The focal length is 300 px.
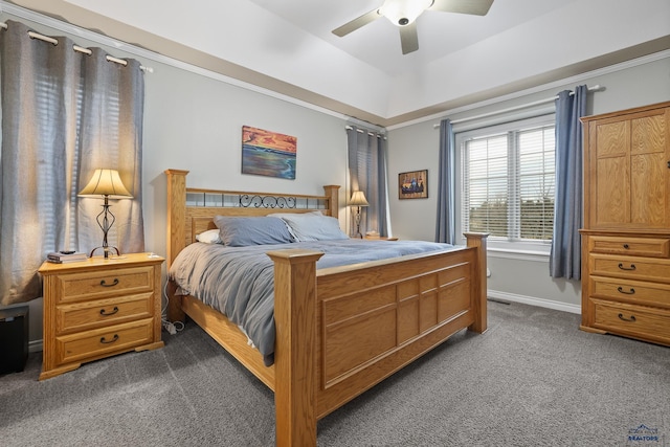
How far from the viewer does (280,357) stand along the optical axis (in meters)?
1.32

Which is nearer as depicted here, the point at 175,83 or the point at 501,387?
the point at 501,387

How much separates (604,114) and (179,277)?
3981mm

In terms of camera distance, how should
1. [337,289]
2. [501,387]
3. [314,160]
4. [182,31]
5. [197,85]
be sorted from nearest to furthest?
[337,289]
[501,387]
[182,31]
[197,85]
[314,160]

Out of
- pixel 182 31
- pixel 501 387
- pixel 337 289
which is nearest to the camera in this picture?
pixel 337 289

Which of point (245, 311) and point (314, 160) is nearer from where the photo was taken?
point (245, 311)

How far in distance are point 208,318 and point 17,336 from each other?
45.3 inches

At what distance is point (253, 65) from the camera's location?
3.14 metres

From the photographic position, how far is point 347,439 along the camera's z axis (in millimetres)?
1426

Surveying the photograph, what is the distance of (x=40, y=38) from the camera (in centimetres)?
228

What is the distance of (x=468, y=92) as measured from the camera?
149 inches

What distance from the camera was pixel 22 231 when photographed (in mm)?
2178

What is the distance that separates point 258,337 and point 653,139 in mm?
3346

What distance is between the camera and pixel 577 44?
298 cm

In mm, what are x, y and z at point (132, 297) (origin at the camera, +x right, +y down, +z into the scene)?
(-1502, 551, 2256)

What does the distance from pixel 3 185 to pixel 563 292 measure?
5.13 m

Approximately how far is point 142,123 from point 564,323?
174 inches

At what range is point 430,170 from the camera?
4551mm

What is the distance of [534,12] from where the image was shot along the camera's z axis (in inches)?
118

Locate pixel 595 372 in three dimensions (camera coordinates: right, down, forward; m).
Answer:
(1.74, 0.99, 2.03)

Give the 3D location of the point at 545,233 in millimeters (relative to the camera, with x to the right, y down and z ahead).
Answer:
(2520, 125, 3635)

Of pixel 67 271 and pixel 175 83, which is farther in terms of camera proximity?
pixel 175 83

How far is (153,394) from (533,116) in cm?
455
